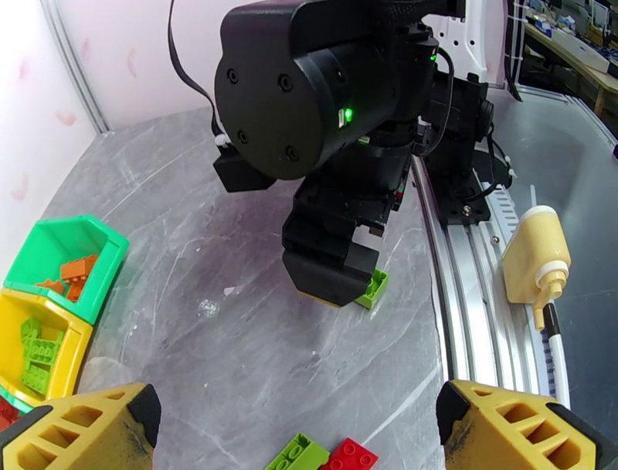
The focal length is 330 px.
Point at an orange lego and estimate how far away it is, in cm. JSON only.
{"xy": [61, 286], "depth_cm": 36.4}
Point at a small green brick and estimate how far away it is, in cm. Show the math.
Location: (378, 287)
Edges: (363, 306), (385, 272)
Apparent span = √((385 − 363)² + (306 − 272)²) = 40 px
Physical span ≈ 3.8 cm
Distance = focal length × physical span / apparent span = 330 × 3.8 / 40 = 31.4 cm
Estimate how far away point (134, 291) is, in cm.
35.5
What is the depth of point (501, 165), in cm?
38.8
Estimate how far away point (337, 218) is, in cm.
19.2
